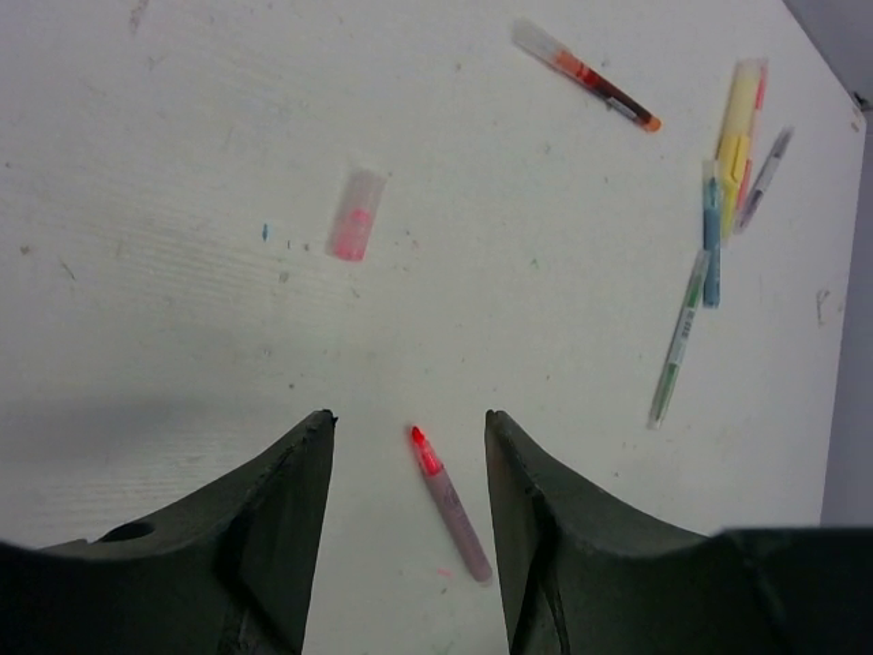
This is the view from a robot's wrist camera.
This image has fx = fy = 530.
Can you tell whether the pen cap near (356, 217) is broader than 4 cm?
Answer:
No
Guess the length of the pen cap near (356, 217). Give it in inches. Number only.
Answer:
1.7
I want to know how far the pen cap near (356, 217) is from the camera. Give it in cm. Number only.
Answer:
23.8
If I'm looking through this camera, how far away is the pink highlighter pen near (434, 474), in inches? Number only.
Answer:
10.4
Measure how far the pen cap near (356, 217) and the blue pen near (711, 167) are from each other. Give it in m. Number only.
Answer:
0.335
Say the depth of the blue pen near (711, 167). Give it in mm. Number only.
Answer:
434
